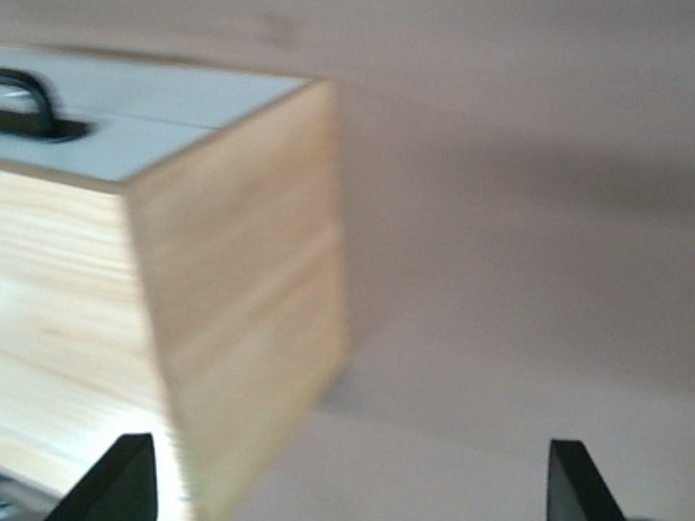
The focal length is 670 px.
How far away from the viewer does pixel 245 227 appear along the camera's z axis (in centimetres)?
39.9

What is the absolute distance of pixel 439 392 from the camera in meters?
0.564

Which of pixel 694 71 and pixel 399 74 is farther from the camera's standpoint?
pixel 399 74

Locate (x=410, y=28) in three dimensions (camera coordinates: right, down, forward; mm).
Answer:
(40, -149, 415)

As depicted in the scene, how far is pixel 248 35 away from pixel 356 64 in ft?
0.289

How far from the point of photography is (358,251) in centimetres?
52.8

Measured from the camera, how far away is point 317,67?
0.462 metres

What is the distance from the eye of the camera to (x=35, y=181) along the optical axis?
0.332m

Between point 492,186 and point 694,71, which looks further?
point 492,186

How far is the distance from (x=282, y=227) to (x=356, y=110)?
0.328ft

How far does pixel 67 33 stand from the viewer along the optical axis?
56.5cm

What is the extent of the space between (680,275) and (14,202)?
1.276ft

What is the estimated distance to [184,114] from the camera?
0.392 metres

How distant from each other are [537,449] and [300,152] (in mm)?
311

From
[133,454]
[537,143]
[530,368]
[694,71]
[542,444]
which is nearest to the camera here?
[133,454]

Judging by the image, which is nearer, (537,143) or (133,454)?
(133,454)

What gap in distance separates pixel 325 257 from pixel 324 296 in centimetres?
3.3

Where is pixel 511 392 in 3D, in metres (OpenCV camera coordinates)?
(0.130, 0.104, 0.526)

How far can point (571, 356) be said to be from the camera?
1.583 feet

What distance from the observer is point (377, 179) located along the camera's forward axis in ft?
1.591

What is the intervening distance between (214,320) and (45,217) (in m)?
0.107

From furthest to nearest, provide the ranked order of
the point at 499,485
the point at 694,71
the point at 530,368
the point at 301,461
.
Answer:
1. the point at 301,461
2. the point at 499,485
3. the point at 530,368
4. the point at 694,71

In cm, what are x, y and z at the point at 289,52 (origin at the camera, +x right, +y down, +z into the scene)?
(-4.1, -14.8, 46.7)
